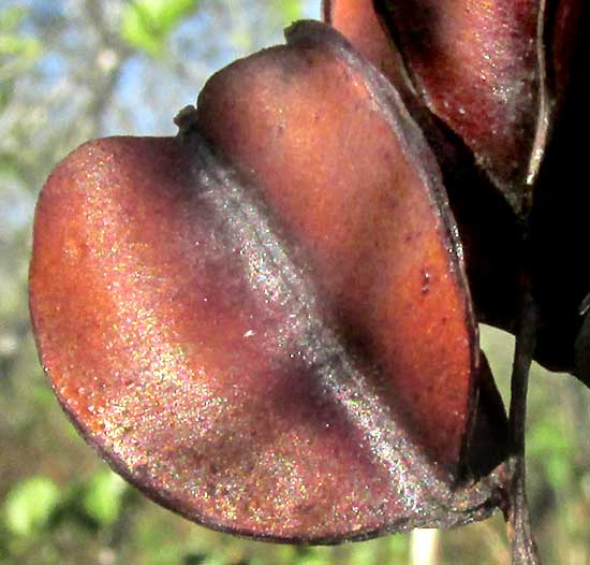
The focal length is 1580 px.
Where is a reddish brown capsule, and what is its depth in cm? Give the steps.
Position in the image: (271, 306)
Edge pixels: (177, 139), (396, 530)
Size in the image = sqrt((396 - 177)**2 + (530 - 139)**2) = 448 px
Real size ~ 2.0 cm
Depth = focal length * real size / size in the image = 1580 * 2.0 / 448 = 7.1 cm
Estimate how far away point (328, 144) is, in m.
0.069
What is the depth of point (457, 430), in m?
0.065
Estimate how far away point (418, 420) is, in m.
0.067
